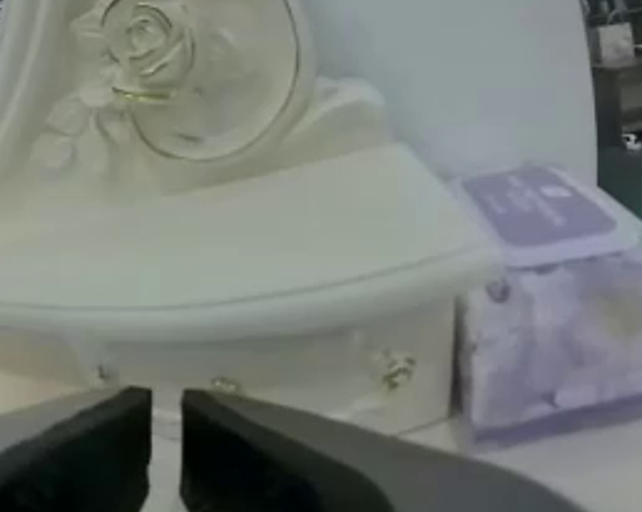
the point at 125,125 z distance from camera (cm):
20.9
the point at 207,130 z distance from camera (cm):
21.2
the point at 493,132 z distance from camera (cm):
24.8
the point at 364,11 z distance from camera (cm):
20.8
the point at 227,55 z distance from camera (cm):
19.0
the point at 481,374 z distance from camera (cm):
13.8
